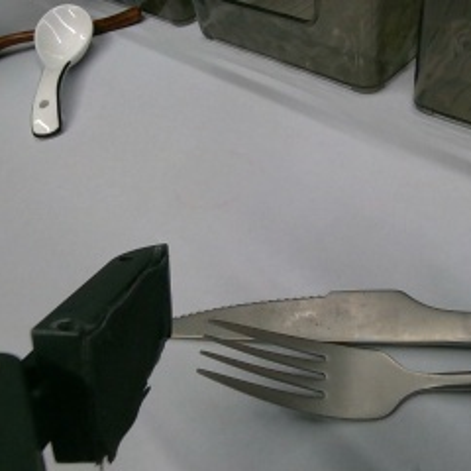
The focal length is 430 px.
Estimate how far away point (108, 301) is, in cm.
6.9
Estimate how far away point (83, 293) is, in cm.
7.2
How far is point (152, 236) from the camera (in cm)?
18.7
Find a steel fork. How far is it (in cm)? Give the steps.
Pixel: (356, 381)
Edge pixels: (359, 418), (370, 350)
Size in pixels = √((370 - 359)² + (418 - 350)²) = 69 px
Physical size ≈ 2.1 cm
Depth = focal length × physical size / size in pixels = 430 × 2.1 / 69 = 13.1 cm
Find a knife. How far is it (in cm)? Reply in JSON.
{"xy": [369, 316], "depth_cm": 14.6}
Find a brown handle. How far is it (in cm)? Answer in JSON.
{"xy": [104, 24], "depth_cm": 32.9}
